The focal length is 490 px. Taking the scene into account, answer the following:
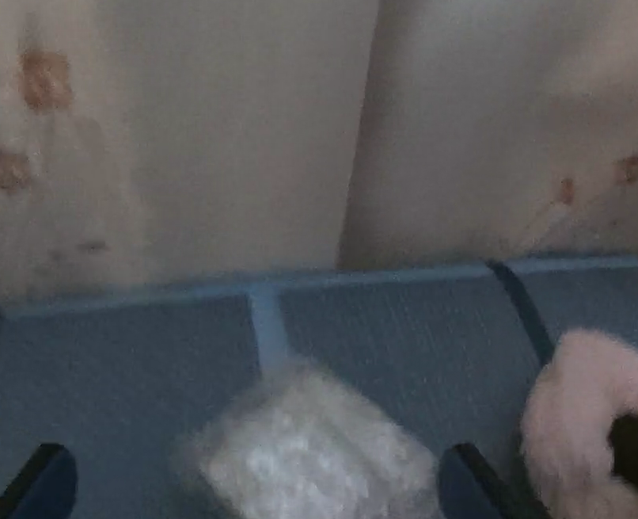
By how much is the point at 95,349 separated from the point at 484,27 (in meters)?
0.17

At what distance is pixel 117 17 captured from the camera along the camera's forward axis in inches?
3.93

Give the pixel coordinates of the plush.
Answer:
(587, 410)

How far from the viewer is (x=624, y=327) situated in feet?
0.69

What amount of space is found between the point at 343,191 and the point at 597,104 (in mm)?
104

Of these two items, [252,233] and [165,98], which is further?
[252,233]

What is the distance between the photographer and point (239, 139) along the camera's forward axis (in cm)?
13.5

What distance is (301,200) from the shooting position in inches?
6.16

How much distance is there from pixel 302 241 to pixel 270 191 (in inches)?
1.04

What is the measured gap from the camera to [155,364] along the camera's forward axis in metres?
0.16

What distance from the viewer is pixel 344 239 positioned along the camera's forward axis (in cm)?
18.3

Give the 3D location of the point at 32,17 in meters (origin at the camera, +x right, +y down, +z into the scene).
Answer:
(-0.066, -0.062, 0.093)

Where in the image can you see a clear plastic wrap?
[324, 481]

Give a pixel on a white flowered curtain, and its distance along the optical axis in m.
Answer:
[191, 53], 0.112 m

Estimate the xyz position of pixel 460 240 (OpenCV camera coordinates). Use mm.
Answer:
(59, -9, 197)

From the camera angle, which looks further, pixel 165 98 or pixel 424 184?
pixel 424 184

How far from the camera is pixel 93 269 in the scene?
160 mm

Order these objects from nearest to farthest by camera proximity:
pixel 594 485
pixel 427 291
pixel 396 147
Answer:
pixel 594 485 < pixel 396 147 < pixel 427 291

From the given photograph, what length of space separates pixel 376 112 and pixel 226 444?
0.10m

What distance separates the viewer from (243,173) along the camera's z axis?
0.14 meters

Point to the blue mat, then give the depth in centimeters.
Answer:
(128, 378), 15.5 centimeters
